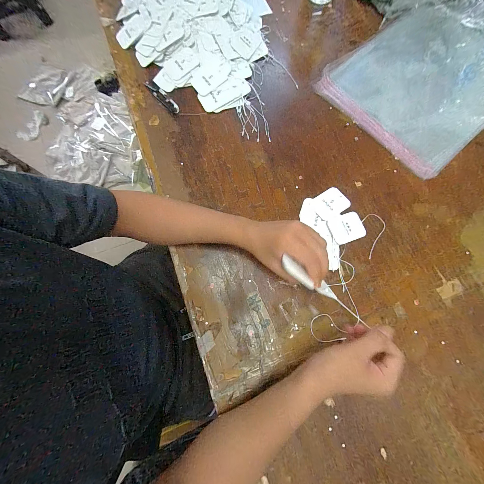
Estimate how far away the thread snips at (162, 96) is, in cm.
45.5
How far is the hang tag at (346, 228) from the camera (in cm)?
39.2
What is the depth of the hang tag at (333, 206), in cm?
40.5
